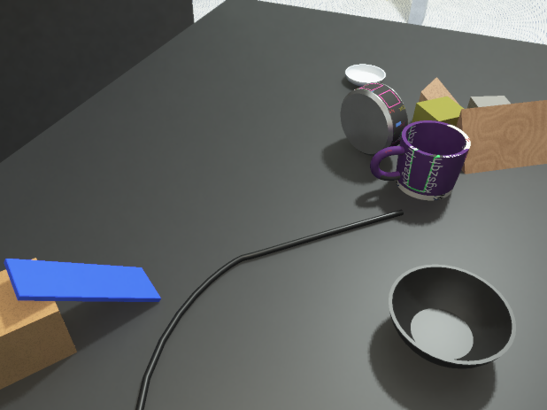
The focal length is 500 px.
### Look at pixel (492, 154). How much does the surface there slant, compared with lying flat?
55 degrees.

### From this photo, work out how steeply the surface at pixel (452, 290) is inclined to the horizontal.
55 degrees.

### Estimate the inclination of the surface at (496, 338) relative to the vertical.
30 degrees.

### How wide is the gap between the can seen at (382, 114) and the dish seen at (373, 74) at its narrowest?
4.7 inches.

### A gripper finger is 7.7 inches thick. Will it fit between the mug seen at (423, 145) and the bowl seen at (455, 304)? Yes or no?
No.

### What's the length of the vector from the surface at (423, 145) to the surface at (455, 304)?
8.7 inches.

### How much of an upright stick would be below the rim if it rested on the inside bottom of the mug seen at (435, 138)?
2.3 inches.

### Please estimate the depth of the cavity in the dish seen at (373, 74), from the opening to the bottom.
0.4 inches.

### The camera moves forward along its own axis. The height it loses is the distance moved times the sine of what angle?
41 degrees.

